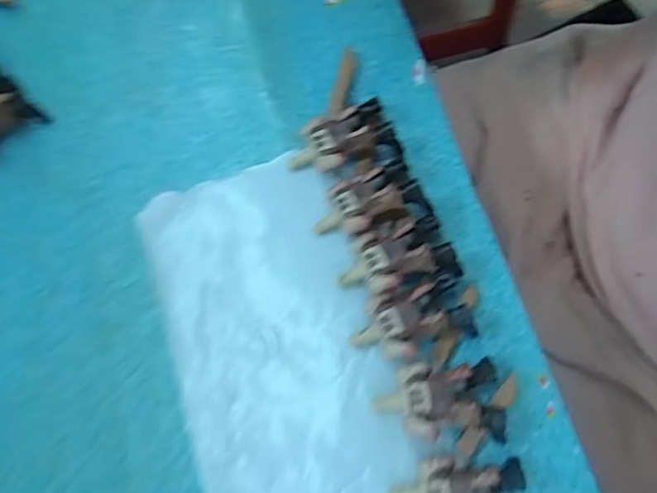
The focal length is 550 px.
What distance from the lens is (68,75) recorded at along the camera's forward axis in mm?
332

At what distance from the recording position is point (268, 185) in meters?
0.309

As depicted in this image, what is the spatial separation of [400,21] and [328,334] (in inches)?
7.90

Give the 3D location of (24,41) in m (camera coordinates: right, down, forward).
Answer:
(-0.185, -0.125, 0.337)

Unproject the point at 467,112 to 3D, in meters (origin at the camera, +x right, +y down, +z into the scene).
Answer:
(0.115, -0.111, 0.458)

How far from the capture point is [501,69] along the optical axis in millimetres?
492

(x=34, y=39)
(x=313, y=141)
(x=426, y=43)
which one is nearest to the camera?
(x=313, y=141)

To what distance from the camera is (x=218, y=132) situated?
0.323 metres

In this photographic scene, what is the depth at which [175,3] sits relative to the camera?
349 millimetres

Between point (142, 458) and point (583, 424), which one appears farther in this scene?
point (583, 424)

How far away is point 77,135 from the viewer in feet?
1.056

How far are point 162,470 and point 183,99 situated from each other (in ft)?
0.669

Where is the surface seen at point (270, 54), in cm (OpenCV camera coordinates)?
(-3.5, -11.8, 33.8)

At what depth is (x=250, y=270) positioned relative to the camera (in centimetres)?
29.1

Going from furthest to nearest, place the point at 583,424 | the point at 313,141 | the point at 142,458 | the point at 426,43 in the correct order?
the point at 426,43, the point at 583,424, the point at 313,141, the point at 142,458

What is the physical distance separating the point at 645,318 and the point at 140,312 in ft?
1.099

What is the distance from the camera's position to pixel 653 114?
392mm

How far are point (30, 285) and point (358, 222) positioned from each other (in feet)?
0.583

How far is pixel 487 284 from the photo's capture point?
0.293 metres

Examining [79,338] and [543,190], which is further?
[543,190]

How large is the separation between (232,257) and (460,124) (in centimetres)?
24.8

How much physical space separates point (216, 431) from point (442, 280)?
0.439 feet
